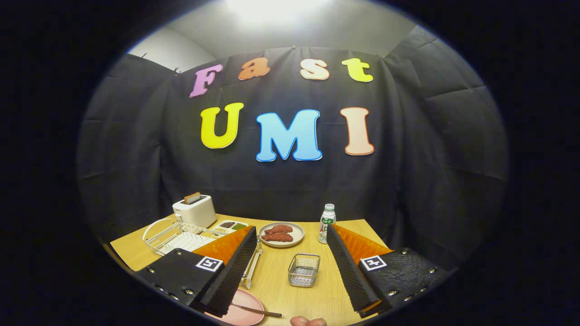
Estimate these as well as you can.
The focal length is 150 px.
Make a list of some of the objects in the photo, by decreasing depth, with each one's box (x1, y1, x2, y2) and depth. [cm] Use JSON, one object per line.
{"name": "colorful letter sign", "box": [200, 103, 244, 149], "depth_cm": 78.9}
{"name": "colorful letter sign", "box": [189, 64, 223, 98], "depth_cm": 75.6}
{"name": "colorful letter sign", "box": [238, 58, 270, 80], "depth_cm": 74.7}
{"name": "colorful letter sign", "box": [256, 110, 322, 162], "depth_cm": 74.5}
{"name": "colorful letter sign", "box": [300, 59, 330, 80], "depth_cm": 72.3}
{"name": "colorful letter sign", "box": [340, 107, 374, 155], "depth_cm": 71.8}
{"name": "colorful letter sign", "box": [342, 58, 373, 82], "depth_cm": 68.8}
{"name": "red meat", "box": [265, 225, 293, 235], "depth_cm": 63.0}
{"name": "white plate", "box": [258, 222, 304, 248], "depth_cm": 60.6}
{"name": "white toaster", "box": [173, 195, 217, 228], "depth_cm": 57.0}
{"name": "red meat", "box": [261, 232, 293, 242], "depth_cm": 56.1}
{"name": "white green bottle", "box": [318, 204, 336, 244], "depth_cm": 50.4}
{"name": "metal wire basket", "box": [288, 253, 320, 288], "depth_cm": 34.2}

